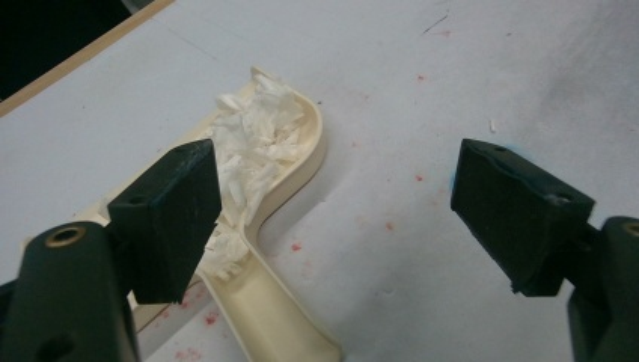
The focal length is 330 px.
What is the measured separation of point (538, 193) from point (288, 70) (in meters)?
0.198

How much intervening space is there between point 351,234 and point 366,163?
0.134 ft

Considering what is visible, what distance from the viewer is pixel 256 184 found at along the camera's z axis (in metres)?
0.154

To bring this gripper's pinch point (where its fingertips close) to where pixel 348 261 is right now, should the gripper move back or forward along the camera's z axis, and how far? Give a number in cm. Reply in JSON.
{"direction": "forward", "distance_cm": 3.9}

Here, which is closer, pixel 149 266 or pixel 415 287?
pixel 149 266

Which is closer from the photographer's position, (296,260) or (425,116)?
(296,260)

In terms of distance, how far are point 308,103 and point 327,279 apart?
9.5 centimetres

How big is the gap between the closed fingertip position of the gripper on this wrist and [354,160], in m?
0.071

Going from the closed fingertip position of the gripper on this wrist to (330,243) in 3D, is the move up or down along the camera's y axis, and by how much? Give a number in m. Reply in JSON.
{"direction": "down", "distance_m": 0.034}

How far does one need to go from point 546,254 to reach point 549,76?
0.142 metres

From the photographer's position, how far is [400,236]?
0.483 feet

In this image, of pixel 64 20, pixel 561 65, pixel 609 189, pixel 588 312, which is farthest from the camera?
pixel 64 20

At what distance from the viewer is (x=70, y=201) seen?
0.737 ft

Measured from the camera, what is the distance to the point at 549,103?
163 mm

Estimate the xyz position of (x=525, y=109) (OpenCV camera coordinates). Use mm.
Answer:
(104, -37, 165)

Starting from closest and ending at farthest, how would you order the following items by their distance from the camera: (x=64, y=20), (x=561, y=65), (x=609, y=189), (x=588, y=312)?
1. (x=588, y=312)
2. (x=609, y=189)
3. (x=561, y=65)
4. (x=64, y=20)

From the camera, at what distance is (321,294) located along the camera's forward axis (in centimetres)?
14.2

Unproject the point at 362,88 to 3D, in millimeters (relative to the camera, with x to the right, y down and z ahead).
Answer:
(27, -59, 206)

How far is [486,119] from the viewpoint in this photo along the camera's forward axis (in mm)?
168

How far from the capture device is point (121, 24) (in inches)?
16.56

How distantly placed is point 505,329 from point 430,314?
0.085ft

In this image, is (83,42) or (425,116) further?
(83,42)

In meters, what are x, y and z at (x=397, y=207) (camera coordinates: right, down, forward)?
(0.037, 0.012, 0.155)

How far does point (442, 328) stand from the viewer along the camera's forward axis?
4.84 inches

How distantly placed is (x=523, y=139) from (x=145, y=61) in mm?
316

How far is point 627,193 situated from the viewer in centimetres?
13.1

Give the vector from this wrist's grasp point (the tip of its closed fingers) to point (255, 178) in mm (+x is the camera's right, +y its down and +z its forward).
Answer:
(-35, 3, 47)
